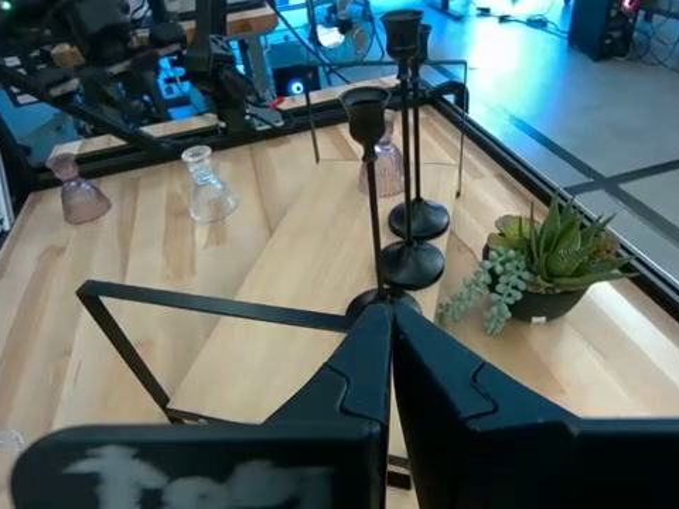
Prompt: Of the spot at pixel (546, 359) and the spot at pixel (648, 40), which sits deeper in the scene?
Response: The spot at pixel (648, 40).

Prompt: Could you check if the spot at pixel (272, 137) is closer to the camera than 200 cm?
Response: Yes.

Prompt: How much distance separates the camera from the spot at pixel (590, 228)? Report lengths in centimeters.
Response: 37.5 cm.

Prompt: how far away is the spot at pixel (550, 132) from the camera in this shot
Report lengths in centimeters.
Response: 245.5 cm.

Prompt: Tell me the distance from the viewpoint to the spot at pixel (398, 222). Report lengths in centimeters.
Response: 50.7 cm.

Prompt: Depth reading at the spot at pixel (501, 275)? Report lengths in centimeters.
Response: 41.6 cm.

